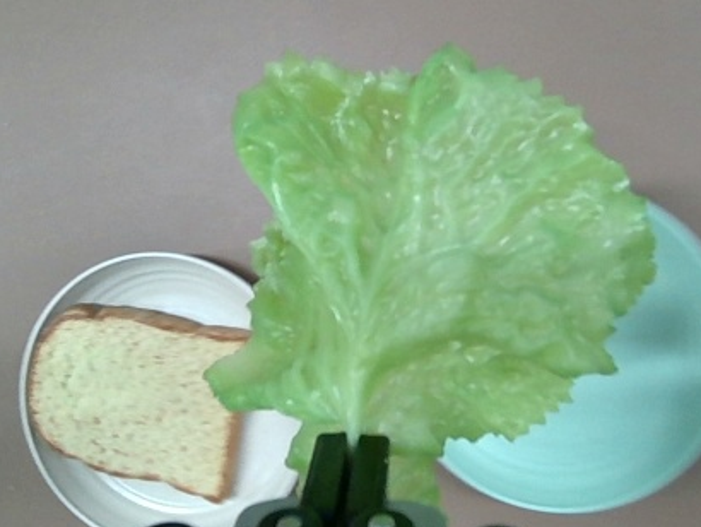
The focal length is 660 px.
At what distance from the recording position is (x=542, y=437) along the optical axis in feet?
1.35

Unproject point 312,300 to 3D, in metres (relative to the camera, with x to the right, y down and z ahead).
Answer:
(-0.009, 0.009, 0.163)

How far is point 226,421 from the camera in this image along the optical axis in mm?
435

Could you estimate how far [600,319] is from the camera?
0.506 feet

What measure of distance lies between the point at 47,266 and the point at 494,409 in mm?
398

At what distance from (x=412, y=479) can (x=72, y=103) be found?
395 millimetres

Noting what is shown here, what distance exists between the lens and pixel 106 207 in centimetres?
46.2

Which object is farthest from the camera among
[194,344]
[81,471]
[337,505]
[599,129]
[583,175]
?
[81,471]

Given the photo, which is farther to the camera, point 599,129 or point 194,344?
point 194,344

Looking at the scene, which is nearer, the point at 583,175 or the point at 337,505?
the point at 337,505

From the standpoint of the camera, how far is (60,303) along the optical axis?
45.2 cm

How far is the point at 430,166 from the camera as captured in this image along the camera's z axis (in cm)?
15.5

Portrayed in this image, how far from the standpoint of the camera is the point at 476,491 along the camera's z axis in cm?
43.1

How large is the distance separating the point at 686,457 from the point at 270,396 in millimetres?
311

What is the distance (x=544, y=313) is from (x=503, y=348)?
0.01 m

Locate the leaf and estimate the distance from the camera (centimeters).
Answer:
(430, 267), 15.6 centimeters

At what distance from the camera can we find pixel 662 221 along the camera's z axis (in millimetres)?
367

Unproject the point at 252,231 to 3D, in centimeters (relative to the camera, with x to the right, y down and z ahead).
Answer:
(-6.4, -2.1, 44.3)
